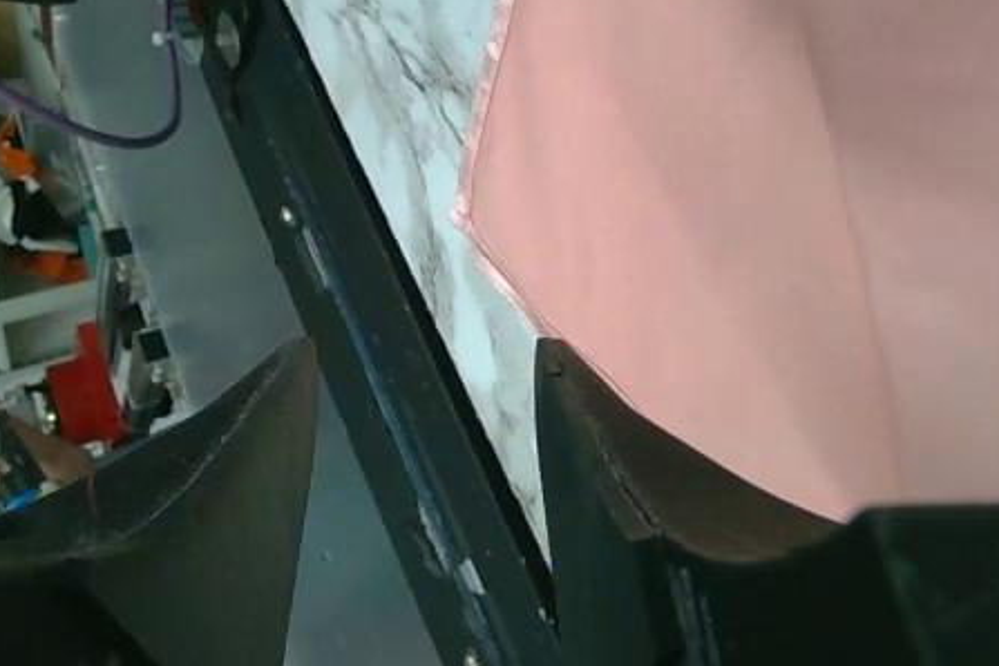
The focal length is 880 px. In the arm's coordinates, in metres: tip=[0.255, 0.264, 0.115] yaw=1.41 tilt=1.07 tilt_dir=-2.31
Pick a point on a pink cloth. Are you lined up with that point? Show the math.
Pink cloth: pixel (819, 162)
Spot straight below the gripper: (794, 240)
Error right in the image ≈ 0.004 m
Error up in the image ≈ 0.020 m
Image right, in the arm's axes = (cos(yaw), sin(yaw)) = (cos(1.41), sin(1.41)) = (0.160, 0.987)
Image up, in the arm's axes = (-sin(yaw), cos(yaw)) = (-0.987, 0.160)
Move = error right × image right + error up × image up = 0.004 × (0.160, 0.987) + 0.020 × (-0.987, 0.160) = (-0.019, 0.007) m
Target = tip + move = (0.255, 0.264) + (-0.019, 0.007) = (0.236, 0.271) m
Distance to move = √((-0.019)² + 0.007²) = 0.02025 m
Lined up (within 0.02 m)? 0.02025 ≥ 0.02, so no
